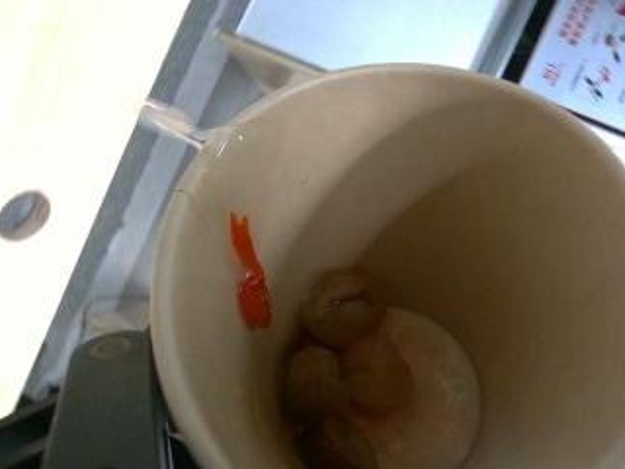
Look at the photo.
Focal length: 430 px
How far apart, point to point, are the paper cup near (422, 272) and the spot at (311, 65) (inches)? Tell me briefly.
Approximately 56.5 inches.
If I drew a straight line from the spot at (198, 63) to the spot at (40, 227), how long would it be (inches)? Tell me briefly.
Around 48.7 inches, point to point.
Is the camera more than 31 inches away from the spot at (57, 278)?
no
